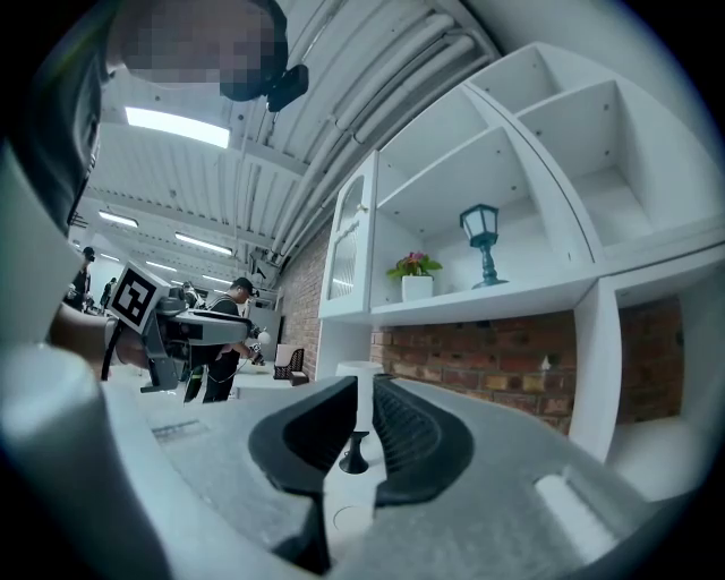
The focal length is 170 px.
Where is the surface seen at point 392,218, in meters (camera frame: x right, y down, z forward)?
(0.093, -0.230, 0.532)

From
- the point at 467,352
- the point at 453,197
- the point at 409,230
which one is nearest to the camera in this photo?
the point at 453,197

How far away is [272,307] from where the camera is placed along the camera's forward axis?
3394 millimetres

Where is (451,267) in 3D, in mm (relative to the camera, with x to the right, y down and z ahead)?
(284, -67, 519)

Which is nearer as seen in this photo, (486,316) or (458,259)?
(486,316)

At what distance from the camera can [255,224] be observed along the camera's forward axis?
278.9 centimetres

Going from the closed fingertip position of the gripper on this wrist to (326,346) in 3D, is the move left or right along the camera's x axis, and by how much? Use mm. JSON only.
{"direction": "left", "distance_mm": 134}

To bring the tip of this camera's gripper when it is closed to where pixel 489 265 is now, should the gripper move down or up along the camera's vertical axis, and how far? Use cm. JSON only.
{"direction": "up", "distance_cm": 9.3}

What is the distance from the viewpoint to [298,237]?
2.373 metres

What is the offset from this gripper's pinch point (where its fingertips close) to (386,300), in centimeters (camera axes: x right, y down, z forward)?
(6.8, -2.0, 34.2)

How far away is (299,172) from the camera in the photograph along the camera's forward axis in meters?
1.584

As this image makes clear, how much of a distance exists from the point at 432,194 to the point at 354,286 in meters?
0.335

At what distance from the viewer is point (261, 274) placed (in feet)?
11.906

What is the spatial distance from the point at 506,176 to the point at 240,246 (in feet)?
14.972

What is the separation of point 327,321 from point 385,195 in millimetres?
509

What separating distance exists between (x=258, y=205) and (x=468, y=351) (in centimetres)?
309.2

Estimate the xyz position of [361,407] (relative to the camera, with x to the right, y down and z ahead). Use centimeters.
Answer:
(-0.5, 32.6, 41.4)

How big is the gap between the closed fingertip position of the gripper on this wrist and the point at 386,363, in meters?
0.694

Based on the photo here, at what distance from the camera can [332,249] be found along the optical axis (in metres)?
0.685

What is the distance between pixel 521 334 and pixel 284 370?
1.742m

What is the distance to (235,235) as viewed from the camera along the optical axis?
8.740 feet

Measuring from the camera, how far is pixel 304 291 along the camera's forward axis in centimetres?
203.8

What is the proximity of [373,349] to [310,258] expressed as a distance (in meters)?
1.657

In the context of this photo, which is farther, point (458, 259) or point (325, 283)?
point (325, 283)

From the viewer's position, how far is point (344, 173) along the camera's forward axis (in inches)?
54.40

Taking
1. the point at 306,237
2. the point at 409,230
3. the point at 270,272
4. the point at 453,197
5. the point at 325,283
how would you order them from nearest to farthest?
the point at 453,197 < the point at 409,230 < the point at 325,283 < the point at 306,237 < the point at 270,272
